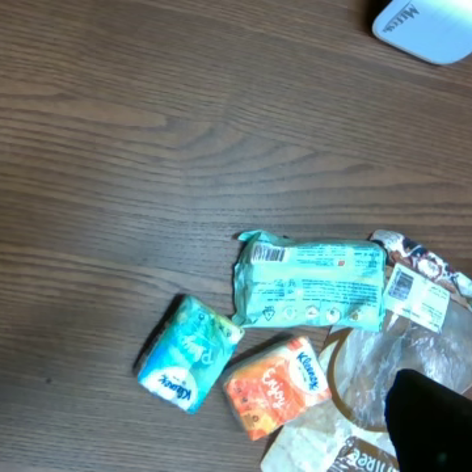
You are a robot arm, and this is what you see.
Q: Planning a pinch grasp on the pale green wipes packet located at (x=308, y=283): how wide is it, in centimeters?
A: 6.4 cm
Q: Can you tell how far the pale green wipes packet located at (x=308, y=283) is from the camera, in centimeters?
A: 33.1 cm
